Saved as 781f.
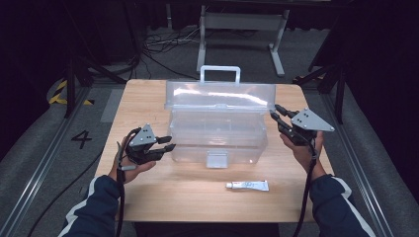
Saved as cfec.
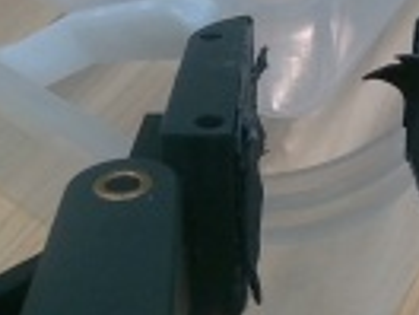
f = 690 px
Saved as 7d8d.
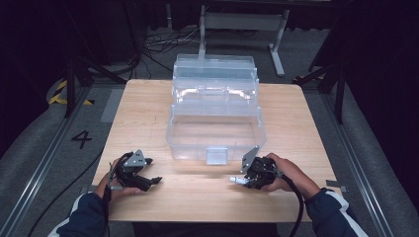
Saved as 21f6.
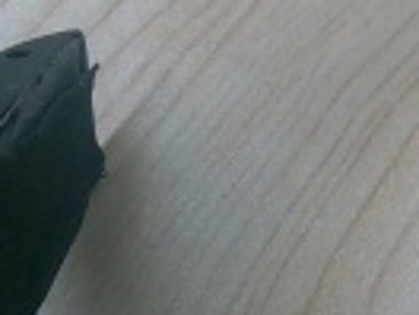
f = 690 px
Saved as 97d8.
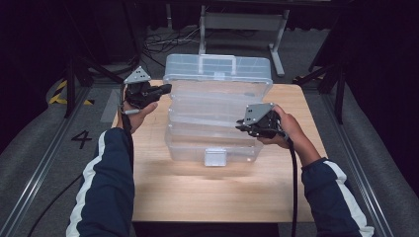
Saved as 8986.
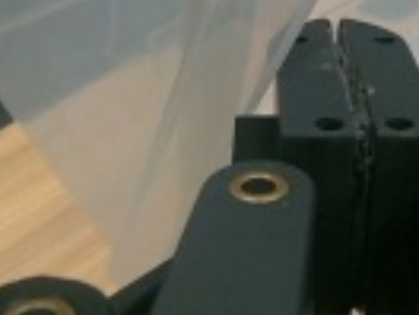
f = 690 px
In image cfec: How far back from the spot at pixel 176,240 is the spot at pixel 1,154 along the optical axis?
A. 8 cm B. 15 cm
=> B.
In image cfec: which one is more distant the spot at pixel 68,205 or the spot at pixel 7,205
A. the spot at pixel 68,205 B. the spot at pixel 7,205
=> B.
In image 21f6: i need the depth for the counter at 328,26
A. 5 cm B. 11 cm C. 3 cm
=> B.
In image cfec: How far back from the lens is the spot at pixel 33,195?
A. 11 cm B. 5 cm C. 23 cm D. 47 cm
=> C.
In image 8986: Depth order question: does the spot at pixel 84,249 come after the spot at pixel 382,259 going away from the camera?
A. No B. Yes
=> B.
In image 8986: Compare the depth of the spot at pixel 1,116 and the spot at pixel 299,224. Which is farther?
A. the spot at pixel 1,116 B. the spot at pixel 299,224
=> A.
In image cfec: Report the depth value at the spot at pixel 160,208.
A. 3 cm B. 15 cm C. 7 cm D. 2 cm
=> C.
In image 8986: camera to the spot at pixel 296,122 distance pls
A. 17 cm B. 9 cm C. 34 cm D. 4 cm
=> B.
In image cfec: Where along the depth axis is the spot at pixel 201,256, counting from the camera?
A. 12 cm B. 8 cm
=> B.
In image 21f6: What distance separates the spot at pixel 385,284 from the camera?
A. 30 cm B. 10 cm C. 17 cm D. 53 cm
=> B.
